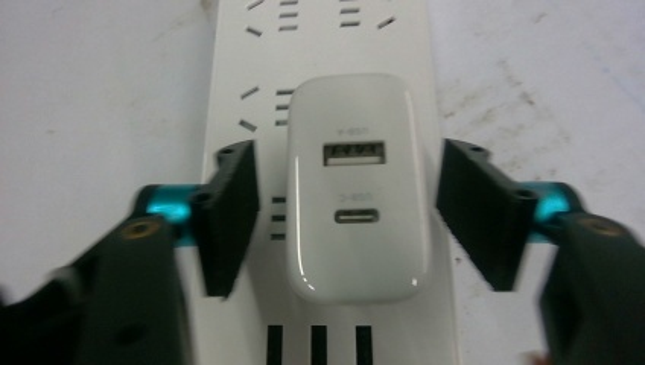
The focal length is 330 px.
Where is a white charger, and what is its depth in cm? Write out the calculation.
Position in the image: (358, 189)
Edge pixels: (351, 74), (360, 301)
Apparent size = √((360 − 351)² + (301 − 74)²) = 227 px
Actual size ≈ 6.6 cm
Depth = focal length × actual size ÷ apparent size = 330 × 6.6 ÷ 227 = 9.6 cm
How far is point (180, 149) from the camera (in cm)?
15.7
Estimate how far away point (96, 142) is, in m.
0.163
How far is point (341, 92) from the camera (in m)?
0.097
